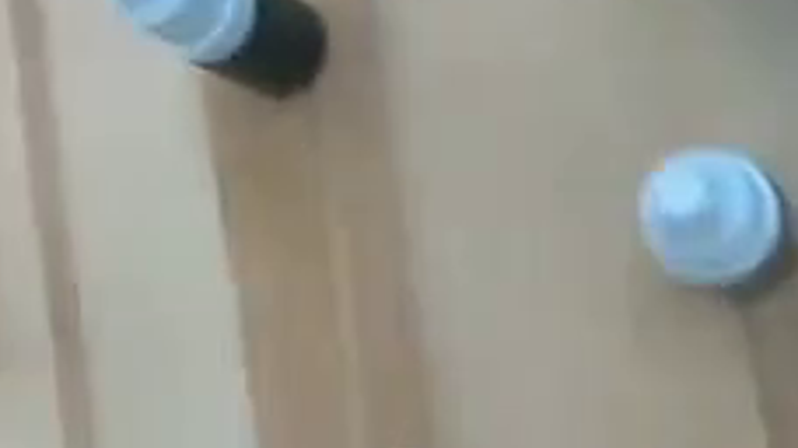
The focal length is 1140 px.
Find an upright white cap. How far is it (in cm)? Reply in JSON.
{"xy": [712, 222], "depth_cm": 14.1}
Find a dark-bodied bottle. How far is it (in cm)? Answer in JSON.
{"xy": [208, 8], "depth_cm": 18.1}
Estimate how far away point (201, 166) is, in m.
0.22
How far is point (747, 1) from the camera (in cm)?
18.3
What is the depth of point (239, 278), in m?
0.22
